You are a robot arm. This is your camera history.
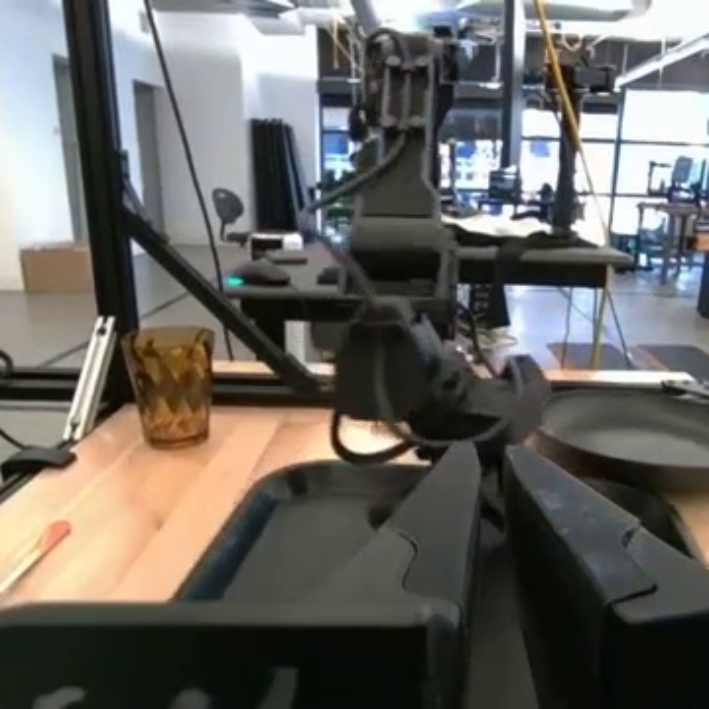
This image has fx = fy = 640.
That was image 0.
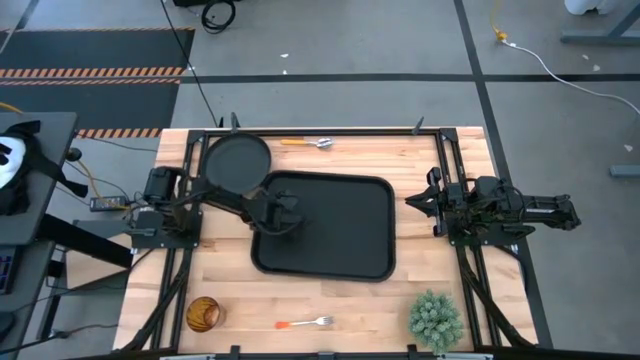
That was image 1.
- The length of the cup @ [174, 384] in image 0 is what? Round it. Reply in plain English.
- Roughly 13 cm.
